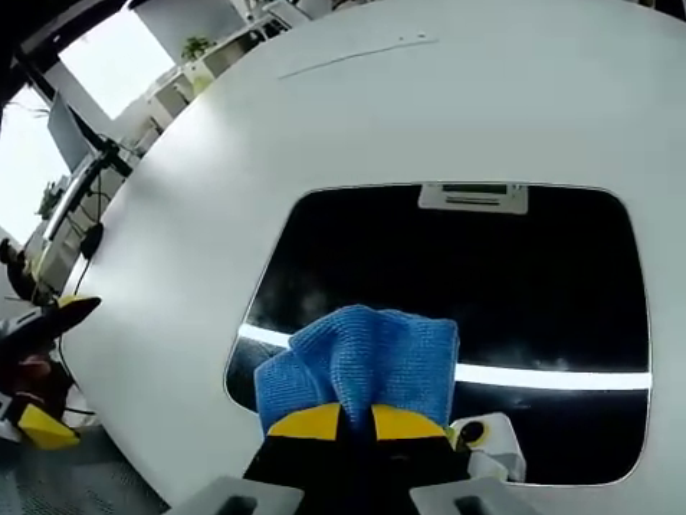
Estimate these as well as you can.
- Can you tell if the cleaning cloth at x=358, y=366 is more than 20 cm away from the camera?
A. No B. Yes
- A
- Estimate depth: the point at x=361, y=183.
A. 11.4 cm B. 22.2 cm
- B
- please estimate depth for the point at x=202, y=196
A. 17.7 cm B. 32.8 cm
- B
